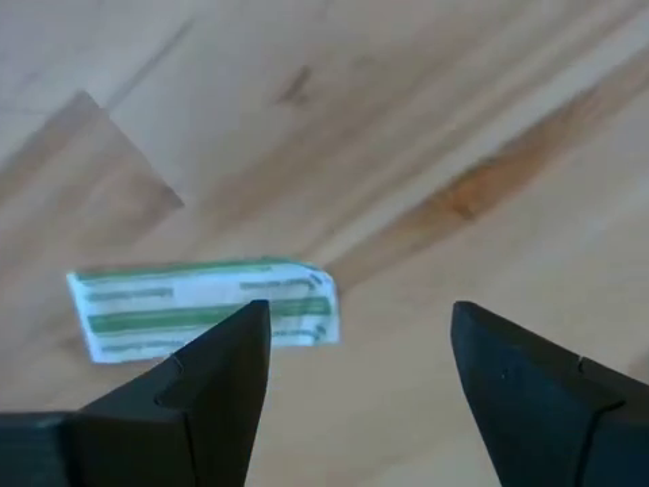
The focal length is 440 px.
Need the farther of pixel (x=330, y=384) and pixel (x=310, y=137) from the camera. -> pixel (x=330, y=384)
Can you tell if pixel (x=102, y=192) is closer to the camera than pixel (x=83, y=369)? -> Yes
If you measured straight from pixel (x=330, y=384) to pixel (x=310, y=137) with a ruler, what would you get, in centimetres? -> 9
What's the as-the-crow-flies distance from pixel (x=83, y=369) to pixel (x=477, y=295), in centimetres? -> 14
Let me know the depth of pixel (x=215, y=261). (Unit: centimetres) -> 14
how far is it pixel (x=418, y=66) to pixel (x=102, y=192)
(Unit: centimetres) -> 10
From where the camera stands, is pixel (x=477, y=295) or pixel (x=418, y=66) closer? -> pixel (x=418, y=66)
